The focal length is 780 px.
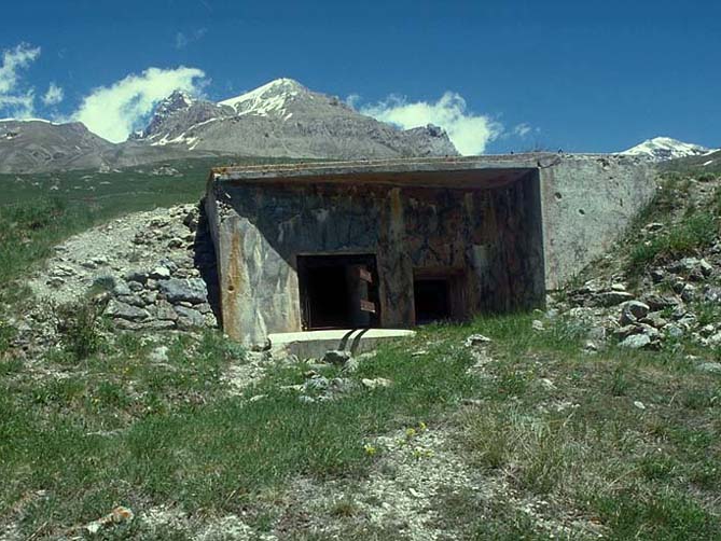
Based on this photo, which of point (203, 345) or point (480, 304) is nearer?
point (203, 345)

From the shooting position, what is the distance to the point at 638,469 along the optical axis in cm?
584

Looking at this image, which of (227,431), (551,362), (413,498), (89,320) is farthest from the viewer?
(89,320)

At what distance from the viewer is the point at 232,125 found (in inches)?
2387

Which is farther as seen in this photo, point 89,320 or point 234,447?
point 89,320

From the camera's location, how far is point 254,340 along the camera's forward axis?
1198cm

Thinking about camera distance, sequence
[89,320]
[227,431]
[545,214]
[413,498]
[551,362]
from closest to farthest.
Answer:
[413,498] < [227,431] < [551,362] < [89,320] < [545,214]

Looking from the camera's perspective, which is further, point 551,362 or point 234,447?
point 551,362

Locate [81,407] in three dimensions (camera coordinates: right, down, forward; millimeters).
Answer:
(-2832, 1394, 7877)

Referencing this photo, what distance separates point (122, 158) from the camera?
45.6 metres

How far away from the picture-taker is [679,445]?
6.38 meters

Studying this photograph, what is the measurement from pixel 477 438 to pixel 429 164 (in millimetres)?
6540

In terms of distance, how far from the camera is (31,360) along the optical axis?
31.2ft

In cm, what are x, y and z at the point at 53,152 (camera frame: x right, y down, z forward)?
(-2269, -872, 5736)

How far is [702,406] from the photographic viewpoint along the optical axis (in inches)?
284

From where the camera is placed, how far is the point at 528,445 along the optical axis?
19.7 ft

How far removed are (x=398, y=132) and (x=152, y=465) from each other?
56631 mm

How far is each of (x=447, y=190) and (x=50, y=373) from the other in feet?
23.6

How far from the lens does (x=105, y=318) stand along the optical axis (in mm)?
11044

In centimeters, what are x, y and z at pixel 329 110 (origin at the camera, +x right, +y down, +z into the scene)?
(-280, -1431, 6944)

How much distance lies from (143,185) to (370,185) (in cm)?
1114

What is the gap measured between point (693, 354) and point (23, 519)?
23.6 feet

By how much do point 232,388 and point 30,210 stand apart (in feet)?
28.8
